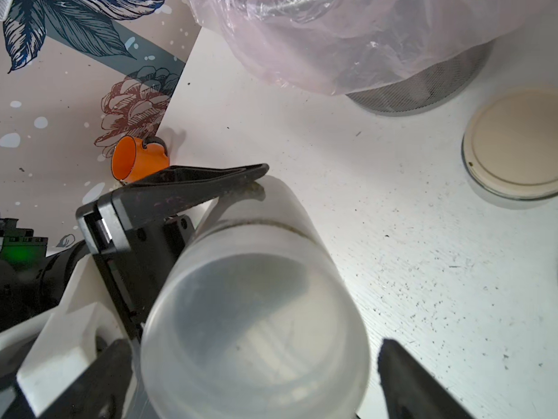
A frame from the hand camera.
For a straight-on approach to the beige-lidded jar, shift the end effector 20.9 cm right and 0.8 cm up.
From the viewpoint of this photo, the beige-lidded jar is 22.9 cm away.
